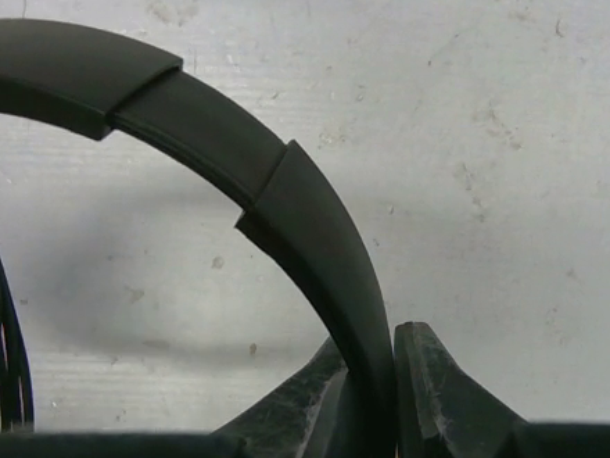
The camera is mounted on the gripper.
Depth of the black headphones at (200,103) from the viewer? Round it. about 9 cm
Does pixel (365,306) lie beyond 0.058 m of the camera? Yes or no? yes
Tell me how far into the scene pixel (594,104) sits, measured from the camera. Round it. about 28 cm
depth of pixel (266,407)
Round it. about 9 cm
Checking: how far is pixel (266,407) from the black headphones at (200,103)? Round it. about 5 cm
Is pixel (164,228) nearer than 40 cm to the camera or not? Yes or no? yes
